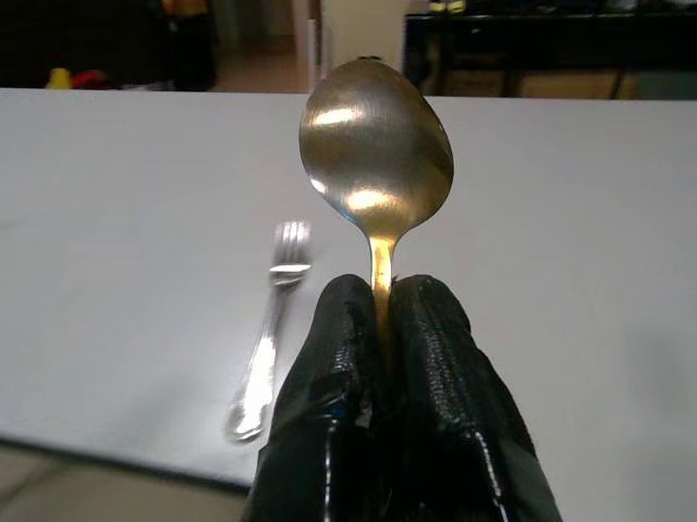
Check whether the distance from the camera to the spot at pixel (129,449) exceeds 50 cm.
no
Can you tell how much farther the camera is from the spot at pixel (589,469) than from the spot at pixel (310,367)? In centimeters, please.
13.5 cm
Which is farther out, the spot at pixel (244,448) or the spot at pixel (270,269)?
the spot at pixel (270,269)
Could you check if the spot at pixel (206,293) is closer to the camera than 74 cm?
yes
Between the spot at pixel (249,311) and the spot at pixel (589,469), what's the distance? In centimeters, please.
21.2 cm
The spot at pixel (249,311) is less than 10 cm from camera, true?
no
